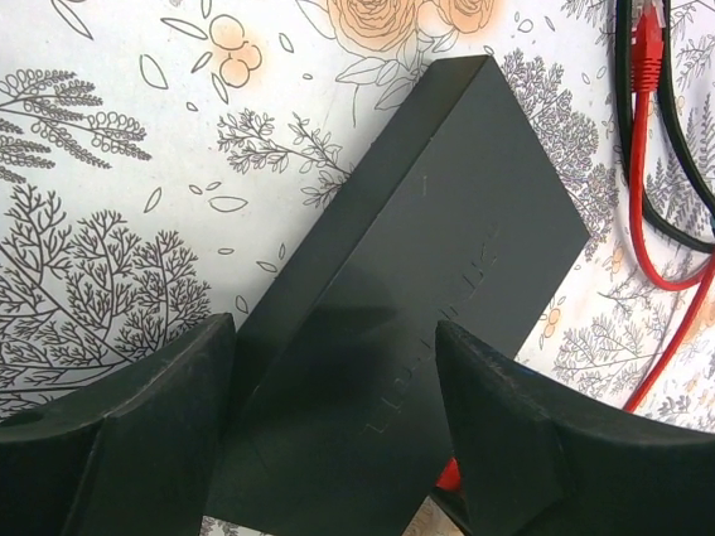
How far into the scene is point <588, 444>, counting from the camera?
6.1 cm
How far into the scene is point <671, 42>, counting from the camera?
25.8 cm
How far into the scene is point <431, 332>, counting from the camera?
16.7 cm
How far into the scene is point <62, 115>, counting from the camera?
11.1 cm
